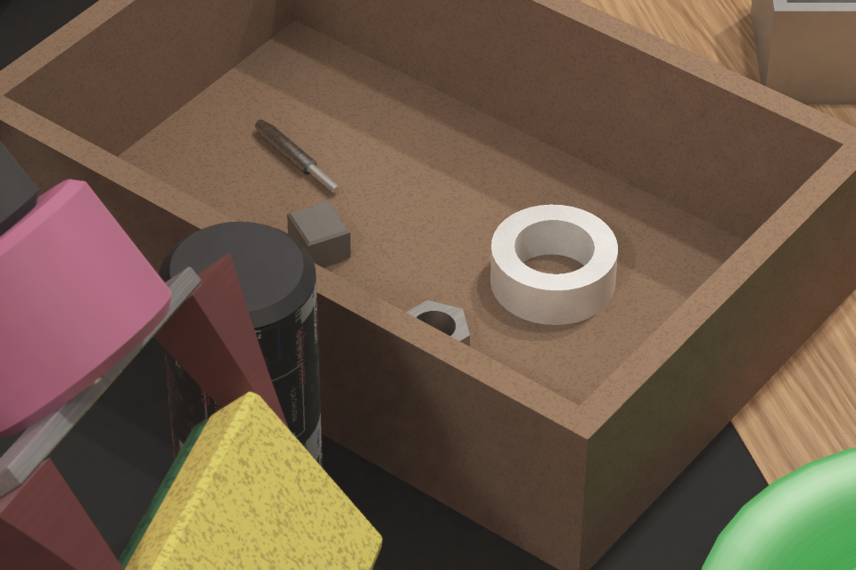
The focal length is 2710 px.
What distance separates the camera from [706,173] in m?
1.10

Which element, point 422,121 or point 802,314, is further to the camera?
point 422,121

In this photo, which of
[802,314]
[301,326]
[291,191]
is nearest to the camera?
[301,326]

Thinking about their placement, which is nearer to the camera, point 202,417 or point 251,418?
point 251,418

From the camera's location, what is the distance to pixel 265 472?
2.544 ft

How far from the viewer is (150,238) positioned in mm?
1035

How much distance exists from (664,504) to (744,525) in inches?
1.54

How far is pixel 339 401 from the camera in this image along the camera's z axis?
3.335 feet

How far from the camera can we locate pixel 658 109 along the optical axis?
1.10m

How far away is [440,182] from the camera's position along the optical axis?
1138 mm

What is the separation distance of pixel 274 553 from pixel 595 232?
36.0cm

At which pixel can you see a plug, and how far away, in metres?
(293, 153), 1.141 metres

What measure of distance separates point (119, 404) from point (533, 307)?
0.17 metres

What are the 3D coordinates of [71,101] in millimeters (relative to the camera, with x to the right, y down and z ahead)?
(-145, -75, 1105)

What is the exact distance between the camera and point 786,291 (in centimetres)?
103.2

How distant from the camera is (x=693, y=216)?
3.684 feet

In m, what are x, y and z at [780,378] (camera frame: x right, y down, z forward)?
(0.138, 0.036, 1.059)

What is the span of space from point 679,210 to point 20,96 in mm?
274
